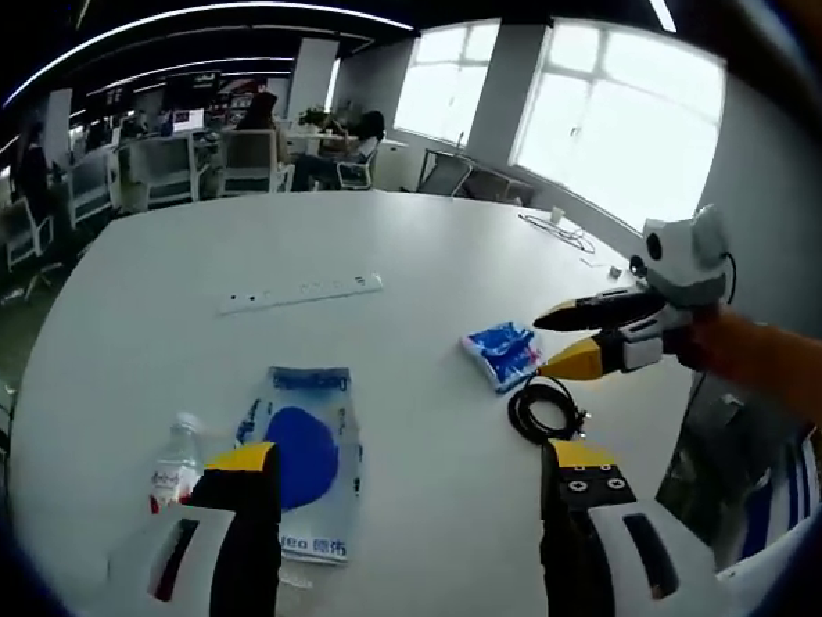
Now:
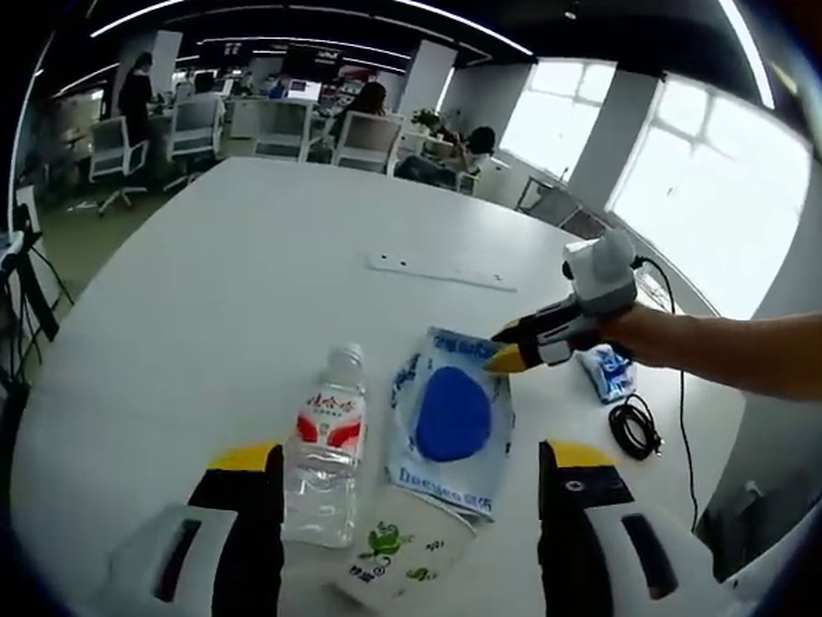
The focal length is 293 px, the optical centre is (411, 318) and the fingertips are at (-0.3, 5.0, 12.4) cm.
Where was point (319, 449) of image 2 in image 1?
[162, 520]
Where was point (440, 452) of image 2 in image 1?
[284, 500]
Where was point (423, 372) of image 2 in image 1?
[262, 419]
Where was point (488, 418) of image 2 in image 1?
[334, 454]
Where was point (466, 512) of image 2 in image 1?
[315, 560]
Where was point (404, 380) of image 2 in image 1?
[244, 433]
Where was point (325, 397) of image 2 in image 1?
[159, 473]
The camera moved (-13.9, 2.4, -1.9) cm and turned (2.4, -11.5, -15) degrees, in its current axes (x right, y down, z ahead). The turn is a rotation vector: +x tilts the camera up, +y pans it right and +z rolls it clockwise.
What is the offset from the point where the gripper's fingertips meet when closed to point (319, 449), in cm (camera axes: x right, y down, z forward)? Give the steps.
In image 1: (162, 520)
Lens distortion: too large to triangulate
Estimated depth ≈ 17.1 cm
Right of the camera ≈ -6.0 cm
Down from the camera ≈ 8.6 cm
From the fingertips = (right, down, depth) − fingertips = (-6.0, 8.6, 17.1) − (-0.3, 5.0, 12.4) = (-5.7, 3.6, 4.7) cm
If I closed now, would that point be between the fingertips? no
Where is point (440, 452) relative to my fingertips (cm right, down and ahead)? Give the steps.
In image 1: (284, 500)
Lens distortion: too large to triangulate
Estimated depth ≈ 24.3 cm
Right of the camera ≈ 2.7 cm
Down from the camera ≈ 12.0 cm
From the fingertips = (right, down, depth) − fingertips = (2.7, 12.0, 24.3) − (-0.3, 5.0, 12.4) = (3.0, 7.0, 11.9) cm
If I closed now, would that point be between the fingertips? no
